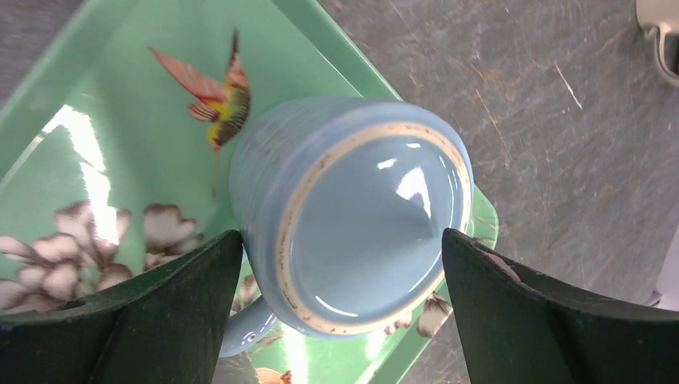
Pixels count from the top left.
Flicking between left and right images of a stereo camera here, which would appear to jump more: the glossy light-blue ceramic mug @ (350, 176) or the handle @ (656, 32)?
the glossy light-blue ceramic mug
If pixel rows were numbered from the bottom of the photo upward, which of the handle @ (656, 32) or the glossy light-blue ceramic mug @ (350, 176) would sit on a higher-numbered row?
the handle
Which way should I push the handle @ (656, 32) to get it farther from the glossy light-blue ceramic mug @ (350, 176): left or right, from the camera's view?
right
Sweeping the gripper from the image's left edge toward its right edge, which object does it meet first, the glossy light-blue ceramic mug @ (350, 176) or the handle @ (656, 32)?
the glossy light-blue ceramic mug
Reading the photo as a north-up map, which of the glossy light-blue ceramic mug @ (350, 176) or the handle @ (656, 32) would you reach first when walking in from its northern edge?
the handle
